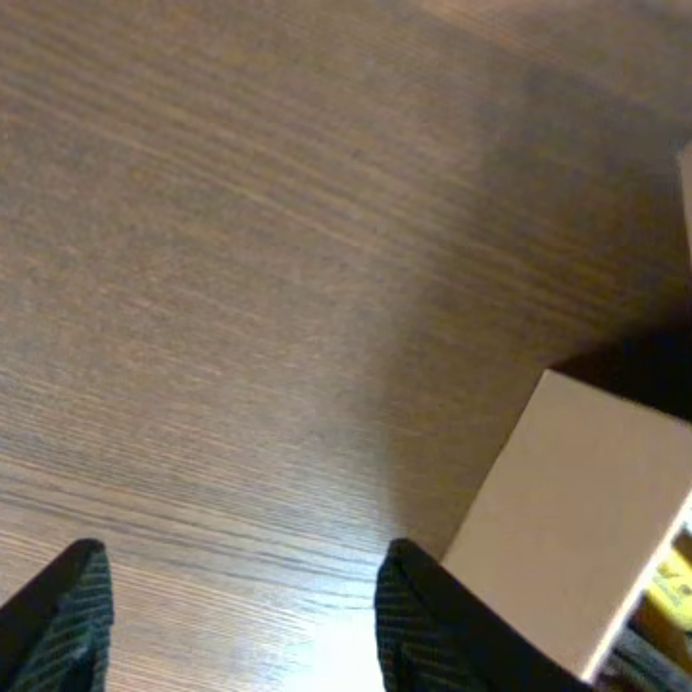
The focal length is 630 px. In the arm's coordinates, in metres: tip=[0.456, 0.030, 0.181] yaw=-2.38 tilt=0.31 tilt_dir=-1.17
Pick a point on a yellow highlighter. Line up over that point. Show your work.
Yellow highlighter: pixel (683, 594)
Spot straight below the gripper: (207, 355)
Offset right in the picture ≈ 0.231 m
Offset up in the picture ≈ -0.118 m
Picture right, in the arm's axes = (cos(yaw), sin(yaw)) = (cos(-2.38), sin(-2.38)) = (-0.724, -0.690)
Picture up, in the arm's axes = (-sin(yaw), cos(yaw)) = (0.690, -0.724)
Move = offset right × picture right + offset up × picture up = 0.231 × (-0.724, -0.690) + (-0.118) × (0.690, -0.724) = (-0.249, -0.074) m
New position = tip + move = (0.456, 0.030) + (-0.249, -0.074) = (0.207, -0.044) m
Length of the move = √((-0.249)² + (-0.074)²) = 0.260 m
Lined up to begin with (within 0.02 m)? 0.260 ≥ 0.02, so no
